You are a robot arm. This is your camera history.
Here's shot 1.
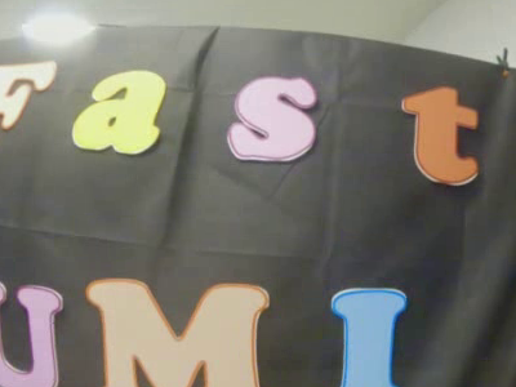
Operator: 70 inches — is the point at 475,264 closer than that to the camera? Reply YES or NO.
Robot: YES.
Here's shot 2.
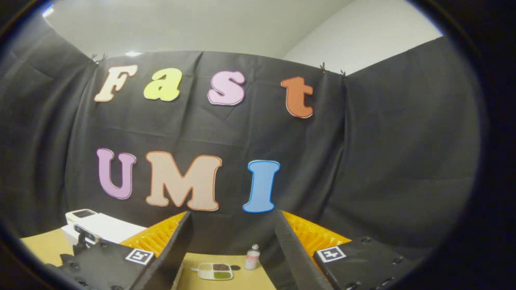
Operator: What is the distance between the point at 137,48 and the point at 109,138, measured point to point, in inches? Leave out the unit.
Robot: 88.2
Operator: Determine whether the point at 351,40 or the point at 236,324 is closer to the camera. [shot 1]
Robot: point at 236,324
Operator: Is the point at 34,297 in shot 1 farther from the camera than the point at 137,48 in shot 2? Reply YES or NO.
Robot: NO.
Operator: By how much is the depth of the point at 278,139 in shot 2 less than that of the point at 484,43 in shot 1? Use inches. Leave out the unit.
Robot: 27.6
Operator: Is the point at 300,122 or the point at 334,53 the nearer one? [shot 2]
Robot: point at 300,122
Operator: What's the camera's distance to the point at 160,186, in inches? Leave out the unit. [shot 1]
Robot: 34.6
